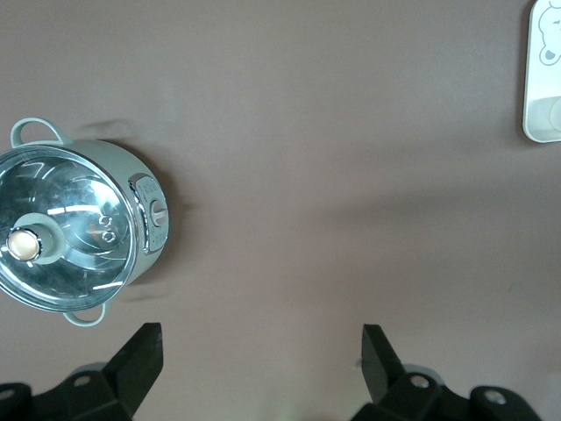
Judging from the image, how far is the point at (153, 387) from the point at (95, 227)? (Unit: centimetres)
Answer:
about 37.5 cm
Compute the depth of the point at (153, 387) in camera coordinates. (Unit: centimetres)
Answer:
about 68.3 cm
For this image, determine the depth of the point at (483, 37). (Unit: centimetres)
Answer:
about 52.0 cm
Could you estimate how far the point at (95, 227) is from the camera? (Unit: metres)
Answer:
about 0.507 m
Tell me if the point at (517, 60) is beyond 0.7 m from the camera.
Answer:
no
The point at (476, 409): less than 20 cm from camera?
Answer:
yes
